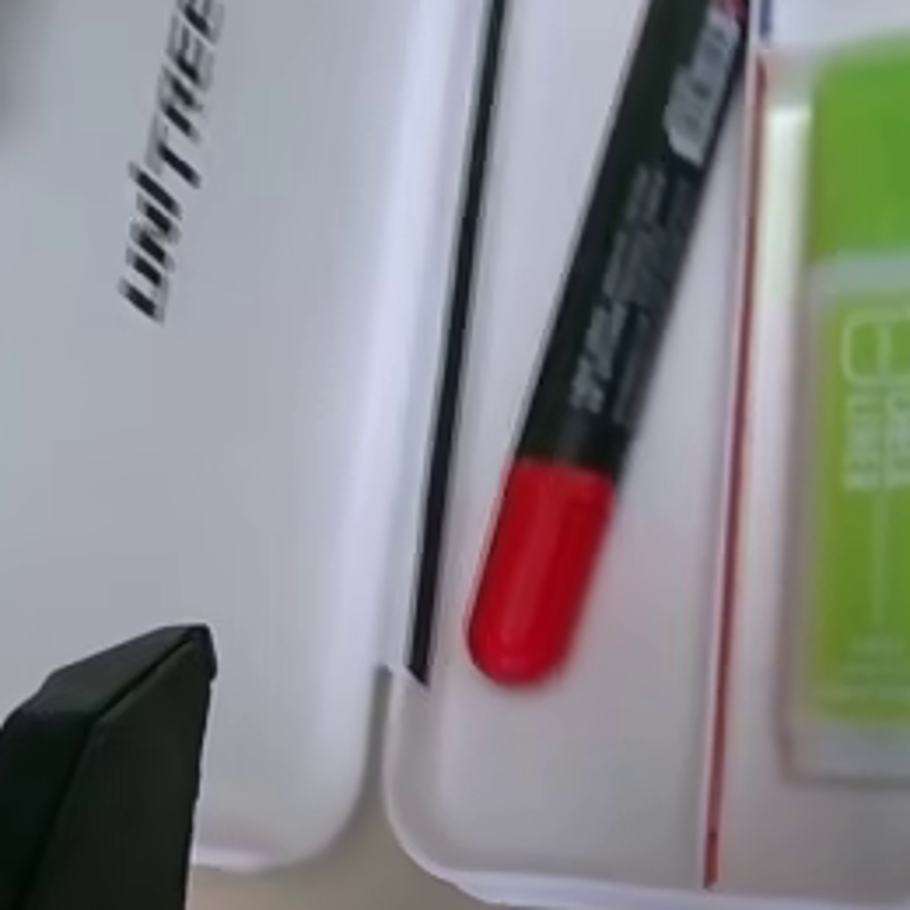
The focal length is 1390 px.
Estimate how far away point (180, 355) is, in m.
0.20
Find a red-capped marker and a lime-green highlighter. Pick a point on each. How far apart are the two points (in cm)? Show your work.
Red-capped marker: pixel (691, 50), depth ~ 22.3 cm
Lime-green highlighter: pixel (894, 250), depth ~ 20.6 cm
Offset in the image plane ~ 4.6 cm
Depth offset = 22.3 - 20.6 = 1.7 cm
Total distance = sqrt(offset in the image plane**2 + depth offset**2) = sqrt(4.6**2 + 1.7**2) = 4.9 cm
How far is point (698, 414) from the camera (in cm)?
21.8
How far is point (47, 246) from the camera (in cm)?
18.1
